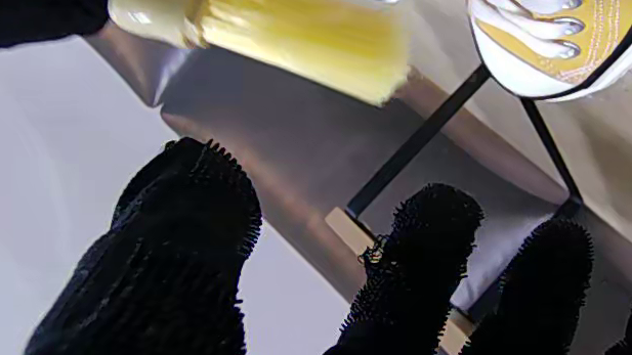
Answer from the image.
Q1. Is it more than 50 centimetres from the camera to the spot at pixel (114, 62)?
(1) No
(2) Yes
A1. (2)

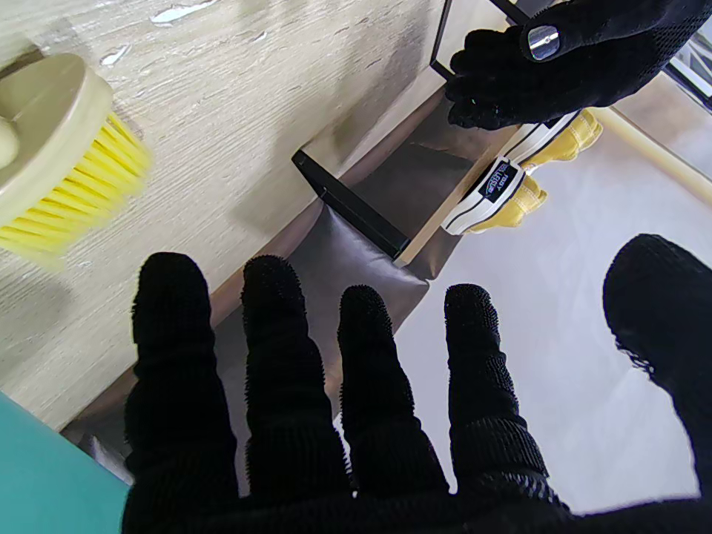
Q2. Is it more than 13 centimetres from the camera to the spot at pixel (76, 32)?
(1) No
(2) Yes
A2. (2)

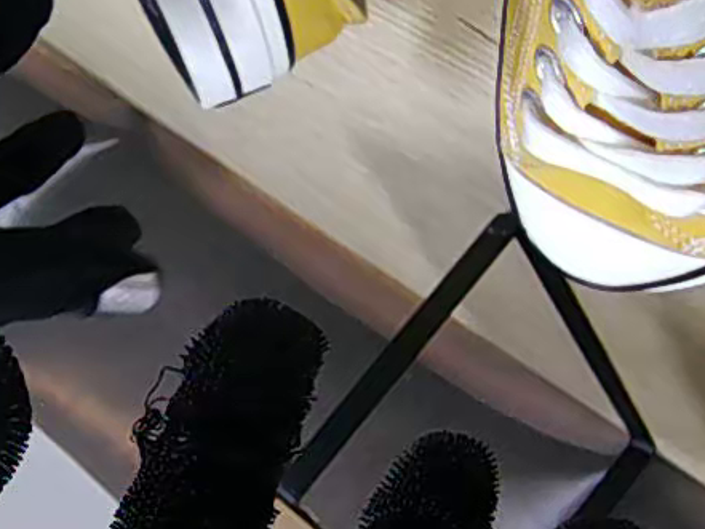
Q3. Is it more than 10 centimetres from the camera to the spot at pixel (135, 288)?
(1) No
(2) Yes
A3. (2)

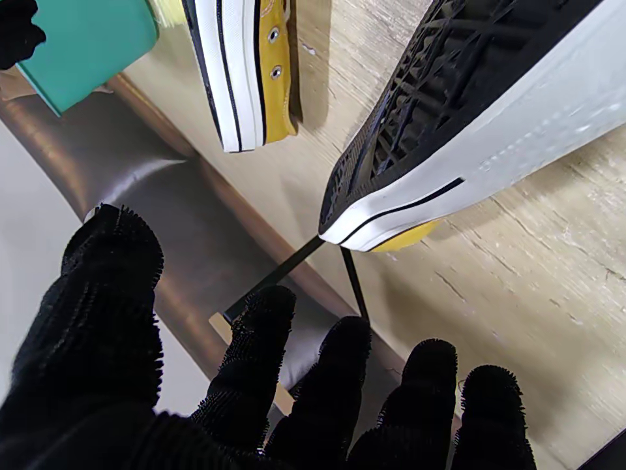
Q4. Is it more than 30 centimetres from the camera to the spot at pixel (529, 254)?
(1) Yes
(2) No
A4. (2)

